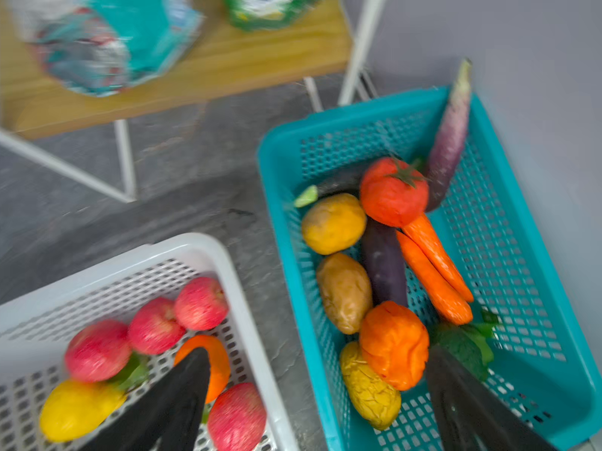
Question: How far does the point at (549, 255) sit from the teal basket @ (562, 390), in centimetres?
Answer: Somewhere around 12.9 centimetres.

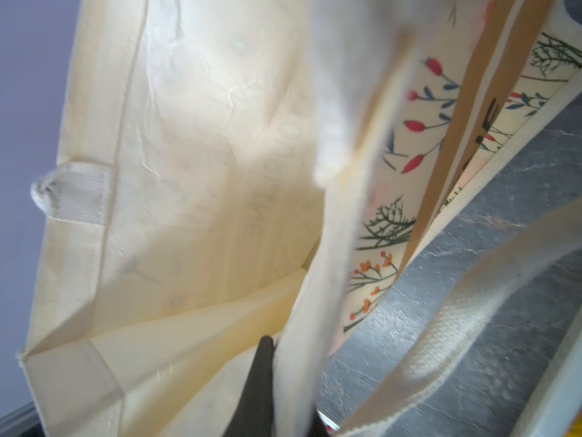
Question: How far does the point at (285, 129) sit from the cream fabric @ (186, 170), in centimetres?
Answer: Somewhere around 9.4 centimetres.

